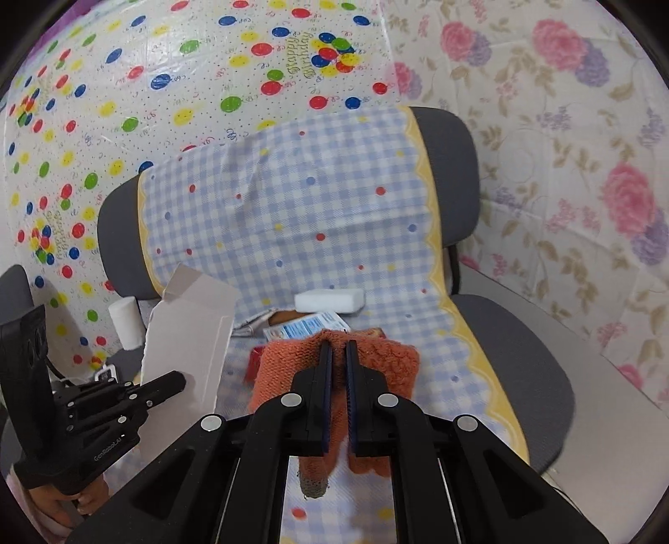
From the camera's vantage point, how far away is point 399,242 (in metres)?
0.437

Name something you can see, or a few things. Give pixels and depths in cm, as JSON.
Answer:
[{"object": "chair seat", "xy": [526, 364], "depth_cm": 25.6}]

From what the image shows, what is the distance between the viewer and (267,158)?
0.392m

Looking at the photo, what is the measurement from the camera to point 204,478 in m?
0.042

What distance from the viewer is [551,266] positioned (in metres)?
0.365

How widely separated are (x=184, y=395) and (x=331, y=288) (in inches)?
13.31

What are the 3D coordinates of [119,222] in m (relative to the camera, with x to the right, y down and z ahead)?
(-0.478, -0.137, 0.402)

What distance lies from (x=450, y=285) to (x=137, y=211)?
26.05 inches

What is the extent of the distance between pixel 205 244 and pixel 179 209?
89 mm

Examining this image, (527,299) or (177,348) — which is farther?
(527,299)

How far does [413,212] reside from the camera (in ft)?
1.357

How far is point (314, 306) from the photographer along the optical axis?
0.409 m

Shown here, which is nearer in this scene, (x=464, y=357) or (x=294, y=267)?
(x=464, y=357)

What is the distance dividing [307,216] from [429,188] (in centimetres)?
21.4

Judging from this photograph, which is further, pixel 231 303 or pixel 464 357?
pixel 464 357

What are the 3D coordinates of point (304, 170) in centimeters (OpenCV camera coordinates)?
(-5.6, -19.2, 40.0)

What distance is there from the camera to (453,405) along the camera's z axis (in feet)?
0.807

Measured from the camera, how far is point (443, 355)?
317mm
